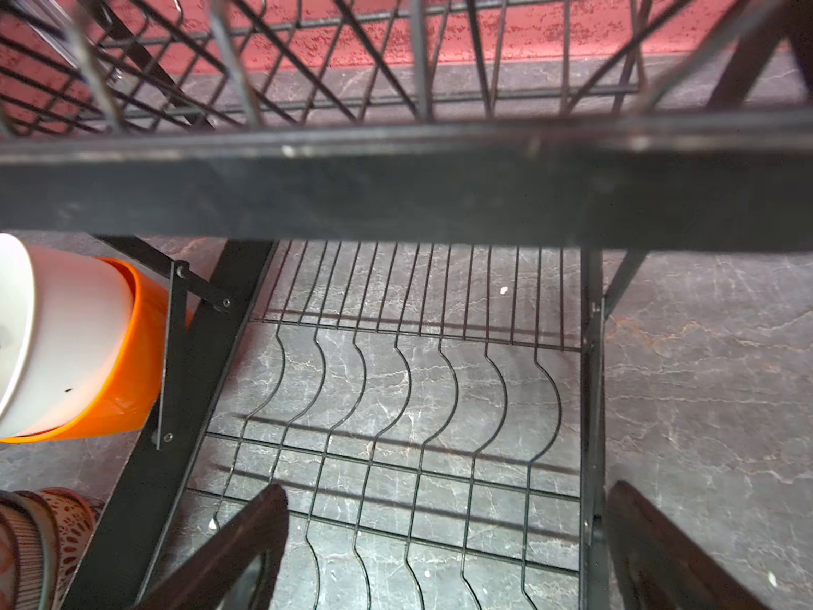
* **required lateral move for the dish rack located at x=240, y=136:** left
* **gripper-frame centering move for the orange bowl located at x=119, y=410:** left 215 mm, then down 73 mm
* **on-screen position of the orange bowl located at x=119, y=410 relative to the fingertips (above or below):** above
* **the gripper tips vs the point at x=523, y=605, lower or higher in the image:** higher
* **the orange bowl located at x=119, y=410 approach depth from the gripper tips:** 115 mm
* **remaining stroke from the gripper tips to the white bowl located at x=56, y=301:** 112 mm
